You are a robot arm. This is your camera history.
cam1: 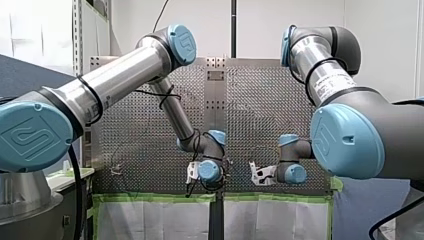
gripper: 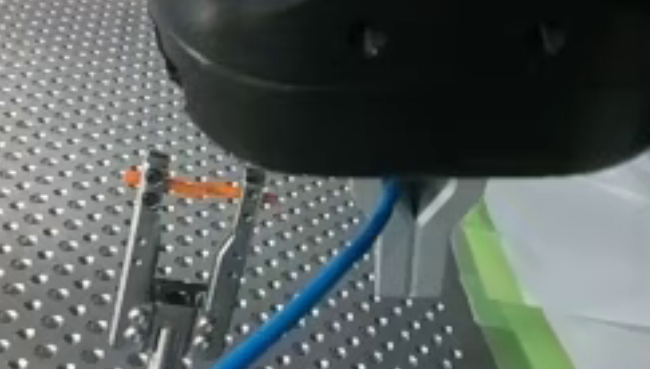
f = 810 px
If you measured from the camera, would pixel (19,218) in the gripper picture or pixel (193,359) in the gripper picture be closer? pixel (193,359) in the gripper picture
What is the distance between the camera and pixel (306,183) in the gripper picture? About 55.7 centimeters.
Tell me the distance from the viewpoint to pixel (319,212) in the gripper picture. Maybe 53.0 centimeters.
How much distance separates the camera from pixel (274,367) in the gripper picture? 39.4 centimeters or so.
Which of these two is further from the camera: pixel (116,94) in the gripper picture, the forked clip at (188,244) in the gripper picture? Pixel (116,94) in the gripper picture is the farther one.
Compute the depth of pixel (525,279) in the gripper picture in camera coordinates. Looks like 53.0 centimeters.
